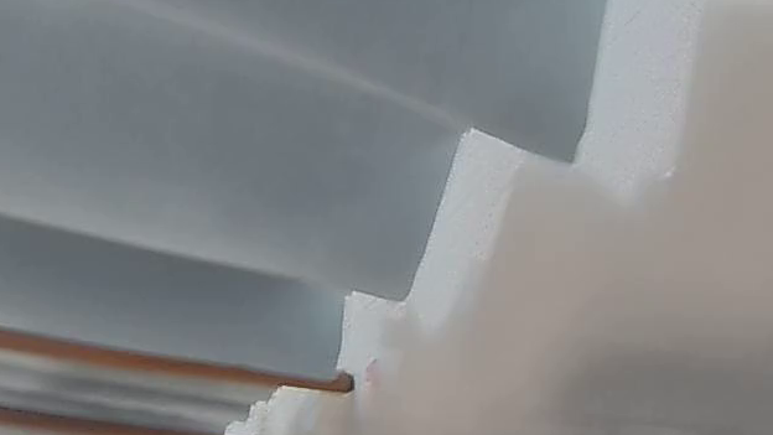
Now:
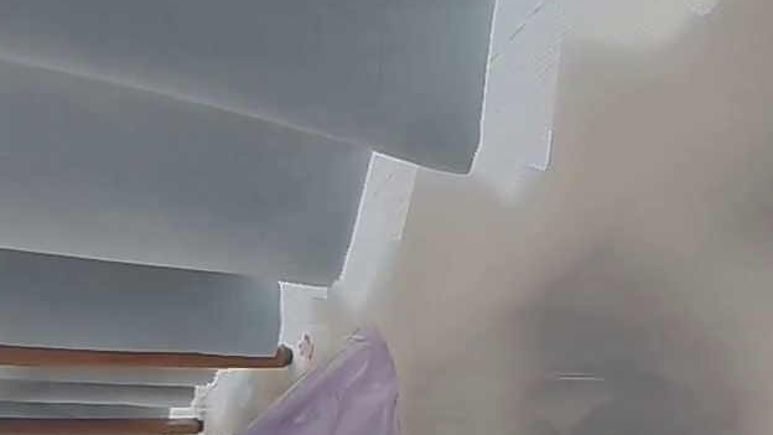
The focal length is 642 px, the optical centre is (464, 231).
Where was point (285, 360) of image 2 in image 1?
[347, 386]
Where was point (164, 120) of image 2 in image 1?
[214, 89]
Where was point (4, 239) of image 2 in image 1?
[19, 209]
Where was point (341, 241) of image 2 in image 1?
[415, 249]
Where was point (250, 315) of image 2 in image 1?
[310, 330]
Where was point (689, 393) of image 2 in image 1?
out of view
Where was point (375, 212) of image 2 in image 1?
[461, 215]
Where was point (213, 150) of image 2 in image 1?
[270, 129]
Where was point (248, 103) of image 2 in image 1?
[288, 49]
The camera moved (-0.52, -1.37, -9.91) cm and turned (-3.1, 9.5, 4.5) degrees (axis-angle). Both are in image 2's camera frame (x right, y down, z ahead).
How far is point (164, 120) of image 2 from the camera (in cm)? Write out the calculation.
Match in image 1: (214, 89)
Lens distortion: too large to triangulate
Depth ≈ 46.0 cm
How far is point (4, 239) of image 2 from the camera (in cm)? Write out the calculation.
Match in image 1: (19, 209)
Lens distortion: too large to triangulate
Depth ≈ 40.5 cm
